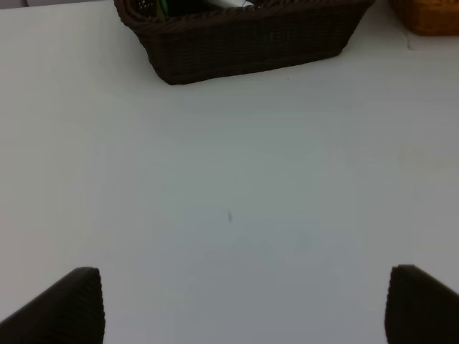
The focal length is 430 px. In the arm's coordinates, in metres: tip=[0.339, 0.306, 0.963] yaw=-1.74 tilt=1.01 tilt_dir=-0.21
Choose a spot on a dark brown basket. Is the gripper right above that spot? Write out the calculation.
Dark brown basket: pixel (251, 43)
Going straight down, the gripper lands: below the picture
Error right in the picture ≈ 0.032 m
Error up in the picture ≈ 0.358 m
Picture right, in the arm's axes = (cos(yaw), sin(yaw)) = (cos(-1.74), sin(-1.74)) = (-0.168, -0.986)
Picture up, in the arm's axes = (-sin(yaw), cos(yaw)) = (0.986, -0.168)
Move = error right × picture right + error up × picture up = 0.032 × (-0.168, -0.986) + 0.358 × (0.986, -0.168) = (0.348, -0.092) m
Goal = tip + move = (0.339, 0.306) + (0.348, -0.092) = (0.687, 0.214) m
Length of the move = √(0.348² + (-0.092)²) = 0.360 m
Lined up (within 0.02 m)? 0.360 ≥ 0.02, so no
